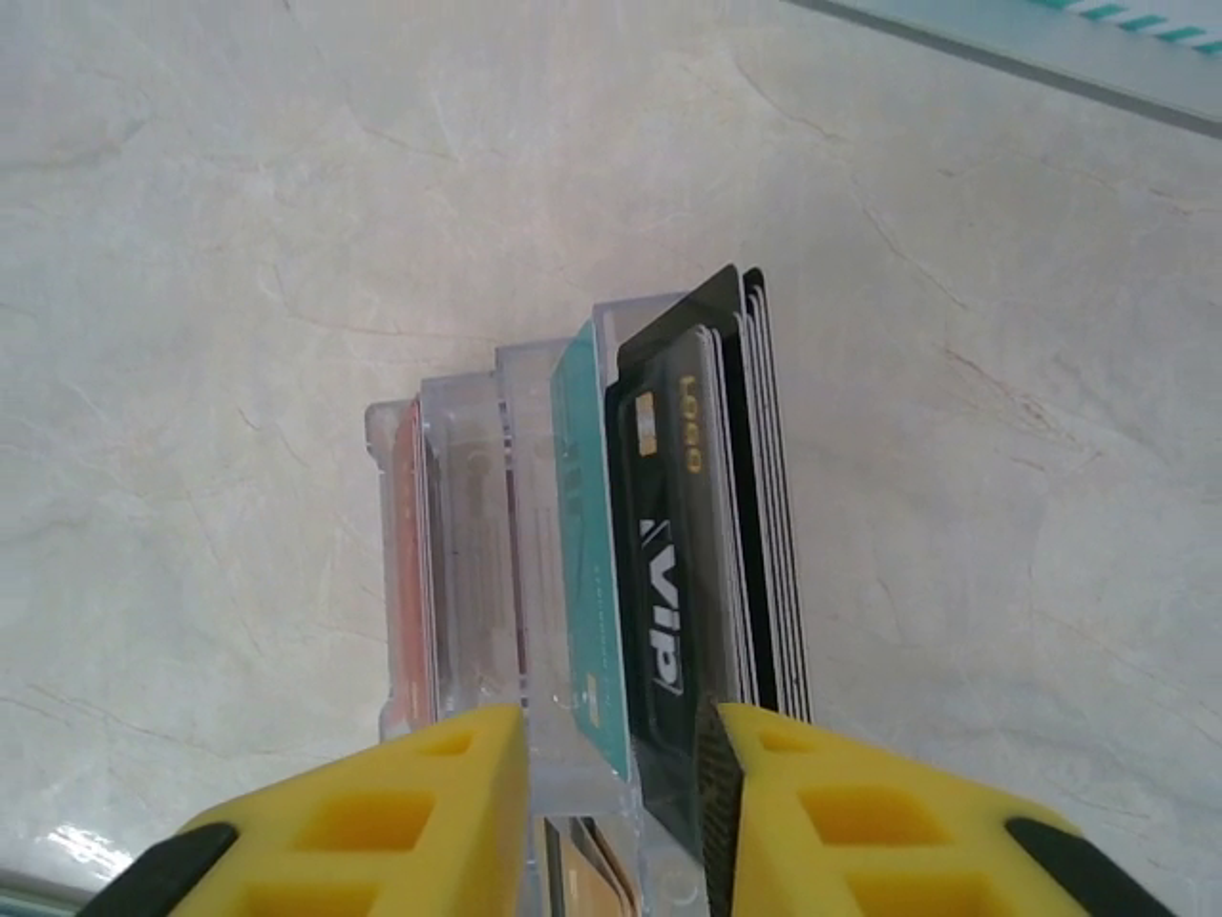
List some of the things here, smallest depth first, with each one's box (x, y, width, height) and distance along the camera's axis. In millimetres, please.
- black VIP card: [615, 329, 124, 426]; 121 mm
- clear plastic card holder: [592, 292, 92, 100]; 141 mm
- clear plastic card holder: [496, 340, 136, 476]; 169 mm
- clear plastic card holder: [418, 373, 105, 345]; 185 mm

